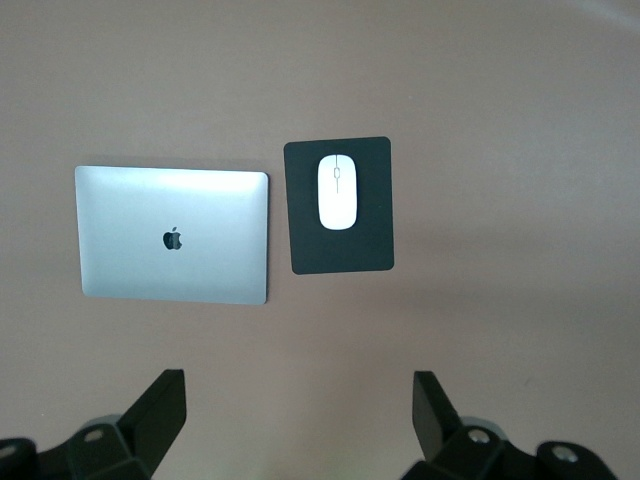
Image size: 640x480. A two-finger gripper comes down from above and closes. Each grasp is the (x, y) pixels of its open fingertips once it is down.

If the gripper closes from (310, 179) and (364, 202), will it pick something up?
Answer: Yes

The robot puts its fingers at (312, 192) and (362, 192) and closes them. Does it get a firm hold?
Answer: Yes

